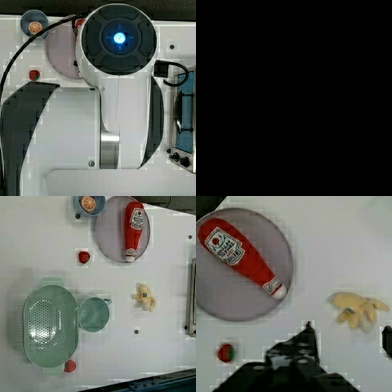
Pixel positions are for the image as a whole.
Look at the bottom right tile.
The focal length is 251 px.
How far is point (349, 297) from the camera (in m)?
0.570
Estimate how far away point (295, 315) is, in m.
0.569
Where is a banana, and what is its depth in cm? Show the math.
Position in the image: (358, 310)
Opposite edges: (352, 329), (361, 296)
Size in pixels = sqrt((361 - 352)**2 + (329 - 296)**2) = 34 px
True size ~ 7.8 cm
Depth = focal length * true size / size in pixels = 251 * 7.8 / 34 = 57.6 cm
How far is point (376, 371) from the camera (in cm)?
56.9
